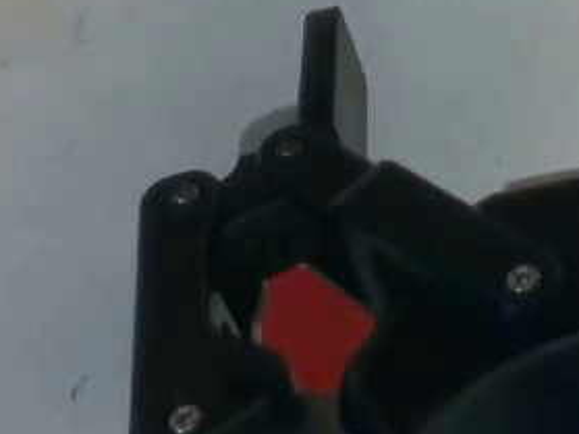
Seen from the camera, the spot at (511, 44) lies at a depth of 41.0 cm.
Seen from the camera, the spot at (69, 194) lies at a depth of 45.5 cm.
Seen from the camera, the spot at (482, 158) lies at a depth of 44.1 cm.
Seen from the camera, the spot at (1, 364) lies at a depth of 51.4 cm.
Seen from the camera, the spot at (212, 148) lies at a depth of 44.1 cm.
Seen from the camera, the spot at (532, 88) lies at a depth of 42.1 cm.
